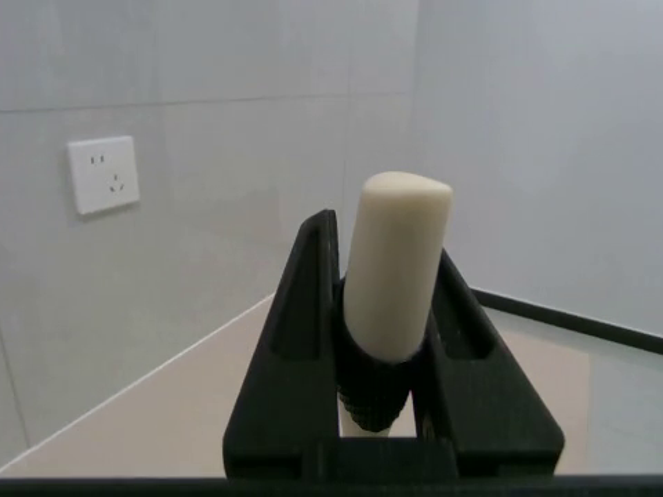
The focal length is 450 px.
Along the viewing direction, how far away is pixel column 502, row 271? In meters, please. 1.710
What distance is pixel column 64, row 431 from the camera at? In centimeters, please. 54.7
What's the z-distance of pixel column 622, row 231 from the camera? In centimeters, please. 146.7
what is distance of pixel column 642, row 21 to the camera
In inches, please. 51.2
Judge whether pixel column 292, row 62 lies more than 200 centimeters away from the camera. No.
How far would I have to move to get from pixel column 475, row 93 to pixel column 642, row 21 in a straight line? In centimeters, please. 49.5
